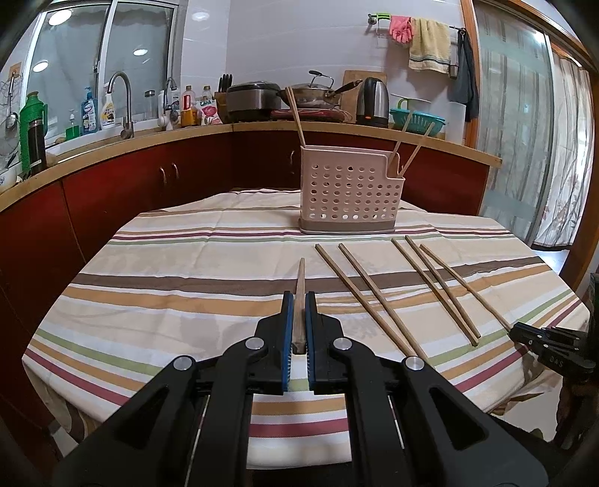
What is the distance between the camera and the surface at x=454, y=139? 85.3 cm.
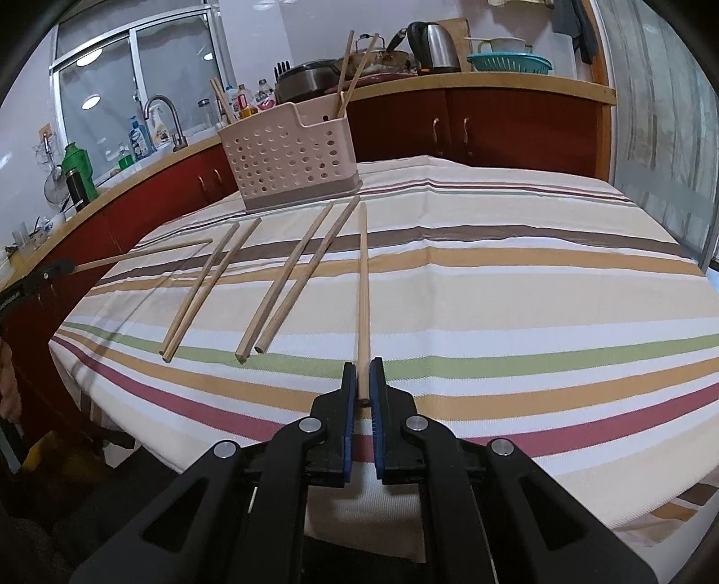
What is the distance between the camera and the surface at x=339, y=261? 21.7 cm.
